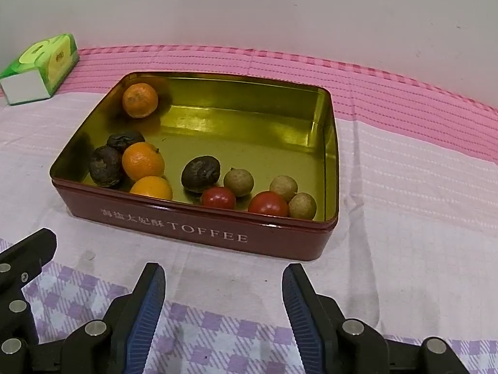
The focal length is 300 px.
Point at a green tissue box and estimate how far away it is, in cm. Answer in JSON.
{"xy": [38, 72], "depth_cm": 36.5}
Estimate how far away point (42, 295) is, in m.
0.207
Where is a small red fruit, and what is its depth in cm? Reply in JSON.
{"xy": [266, 202], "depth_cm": 22.9}
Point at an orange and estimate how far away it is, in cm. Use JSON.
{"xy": [140, 98], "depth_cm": 32.1}
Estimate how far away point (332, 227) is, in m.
0.194
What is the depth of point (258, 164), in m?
0.290
